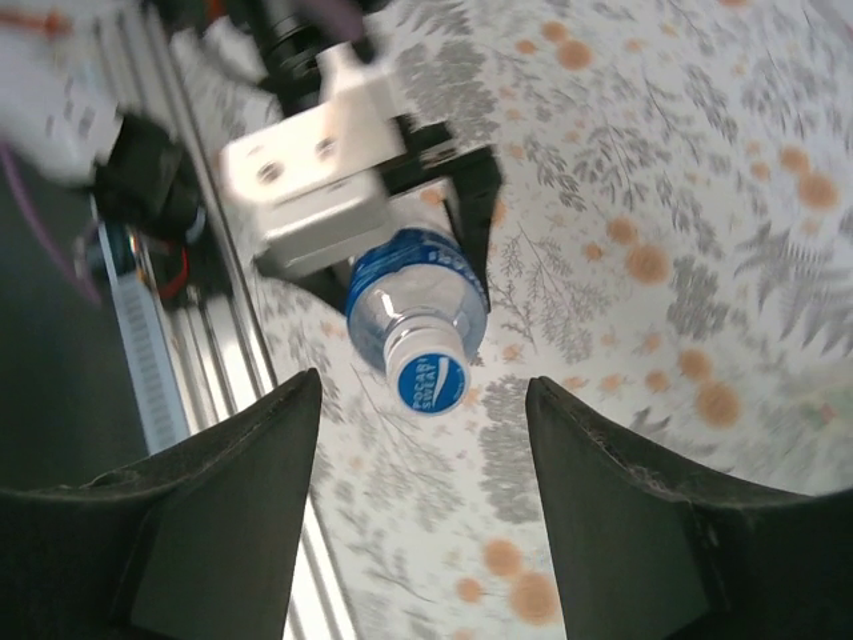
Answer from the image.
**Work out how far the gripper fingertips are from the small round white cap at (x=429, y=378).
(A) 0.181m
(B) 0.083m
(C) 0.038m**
(C) 0.038m

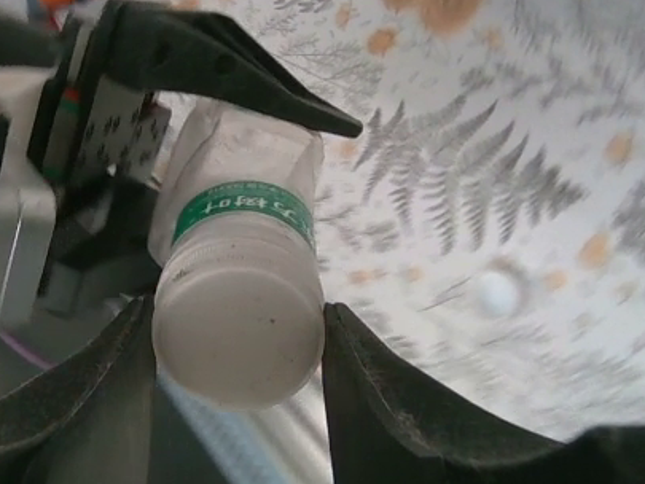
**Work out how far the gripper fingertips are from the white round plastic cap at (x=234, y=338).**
0.013m

